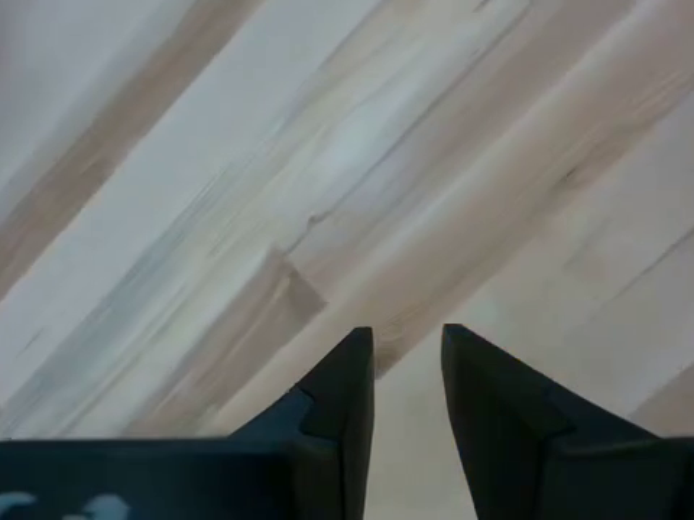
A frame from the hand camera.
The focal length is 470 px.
**I need to know if the surface at (393, 347) is closer than 0.1 meters to the camera. Answer yes or no.**
no

**Distance from camera to the surface at (561, 291): does it exceed 0.09 meters? Answer yes or no.**
yes

**camera to the surface at (430, 338) distance pls
Report lengths in meters. Just the number.**
0.224

